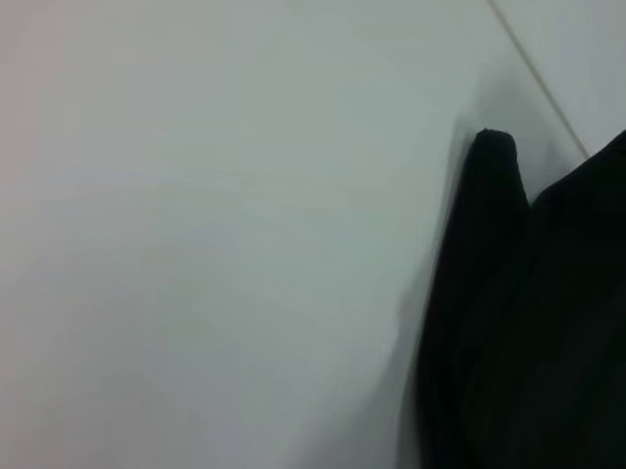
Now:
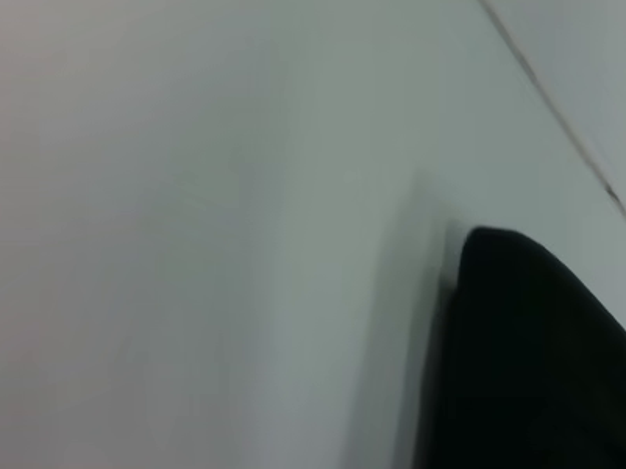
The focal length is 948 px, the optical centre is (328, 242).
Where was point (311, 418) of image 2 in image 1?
out of view
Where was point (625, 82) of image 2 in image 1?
out of view
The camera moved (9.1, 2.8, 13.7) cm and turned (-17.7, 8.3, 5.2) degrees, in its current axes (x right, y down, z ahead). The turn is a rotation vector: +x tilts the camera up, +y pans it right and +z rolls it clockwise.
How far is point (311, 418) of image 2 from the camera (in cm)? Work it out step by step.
Same point in image 1: out of view, so can't triangulate
Depth ≈ 20.9 cm
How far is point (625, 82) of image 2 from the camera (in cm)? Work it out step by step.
Same point in image 1: out of view, so can't triangulate
Depth ≈ 51.4 cm
